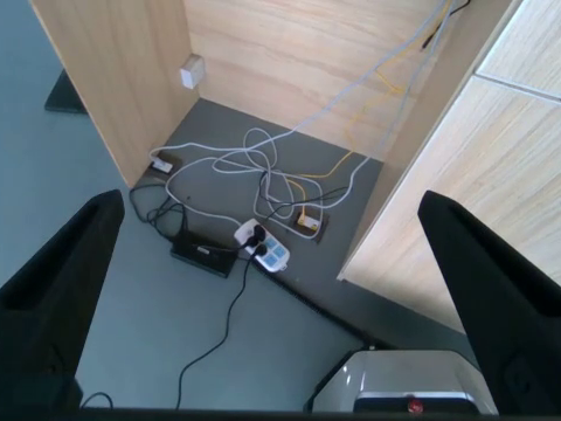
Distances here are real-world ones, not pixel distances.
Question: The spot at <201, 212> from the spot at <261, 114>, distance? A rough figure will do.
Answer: 0.4 metres.

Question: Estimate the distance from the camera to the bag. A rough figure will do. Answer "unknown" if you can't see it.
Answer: unknown

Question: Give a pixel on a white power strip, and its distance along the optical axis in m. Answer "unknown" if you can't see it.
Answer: <269, 242>, 1.1 metres

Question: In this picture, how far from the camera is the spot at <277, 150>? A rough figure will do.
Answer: 1.3 metres.

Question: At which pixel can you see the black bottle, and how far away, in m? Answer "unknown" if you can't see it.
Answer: unknown

